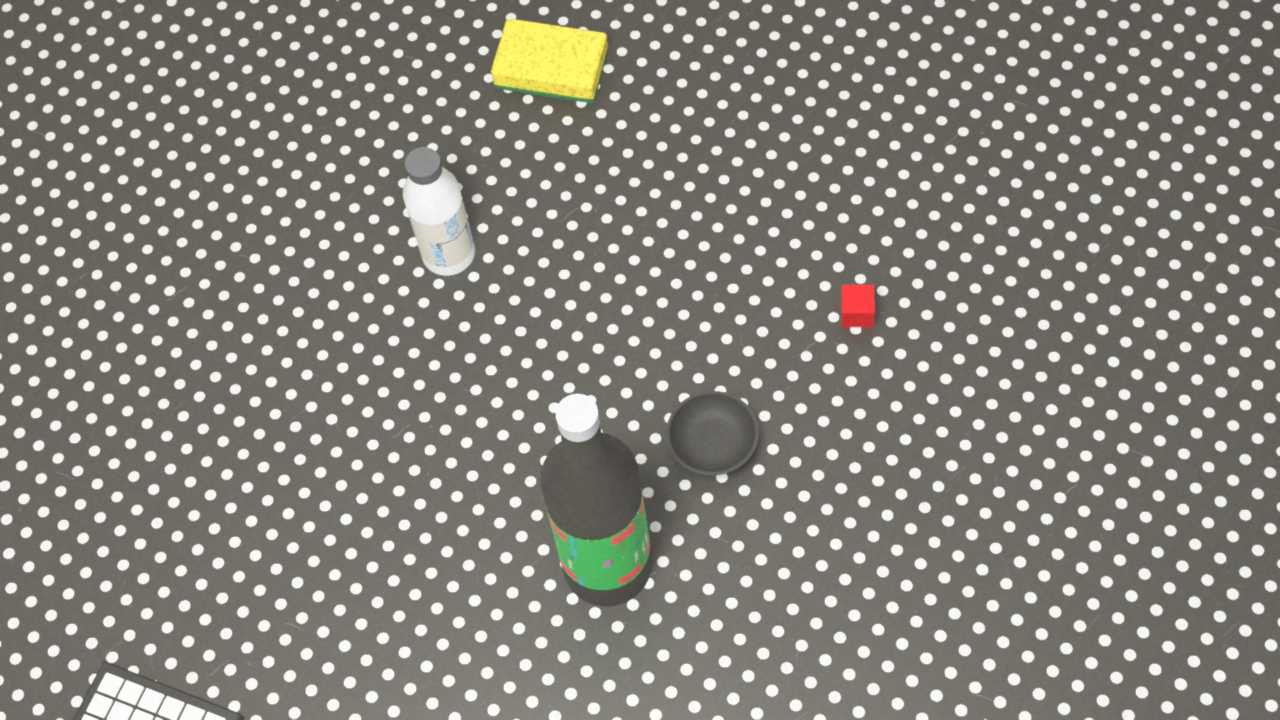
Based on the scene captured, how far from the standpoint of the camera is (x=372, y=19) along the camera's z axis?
6.675ft

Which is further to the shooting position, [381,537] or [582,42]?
[582,42]

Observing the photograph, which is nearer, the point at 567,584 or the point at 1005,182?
the point at 567,584

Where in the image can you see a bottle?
[596, 508]

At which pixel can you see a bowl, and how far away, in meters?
[712, 433], 1.812 meters

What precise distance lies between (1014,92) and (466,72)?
1.697 ft

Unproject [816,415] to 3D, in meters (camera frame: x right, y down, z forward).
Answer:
(0.153, 0.048, 1.818)

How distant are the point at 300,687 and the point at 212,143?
549mm

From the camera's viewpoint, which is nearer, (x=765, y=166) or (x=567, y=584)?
(x=567, y=584)

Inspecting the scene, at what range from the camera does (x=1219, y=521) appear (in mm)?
1753

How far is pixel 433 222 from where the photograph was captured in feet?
5.962

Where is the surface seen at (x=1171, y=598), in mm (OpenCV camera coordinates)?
(437, 196, 1726)

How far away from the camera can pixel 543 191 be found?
1.936 m

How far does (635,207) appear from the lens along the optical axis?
1923 mm

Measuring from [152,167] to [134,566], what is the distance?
1.317 feet

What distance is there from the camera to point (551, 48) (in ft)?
6.472

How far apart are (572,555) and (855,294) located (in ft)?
1.205

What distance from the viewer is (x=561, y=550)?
1.675 m

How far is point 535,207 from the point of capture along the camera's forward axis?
6.328 feet
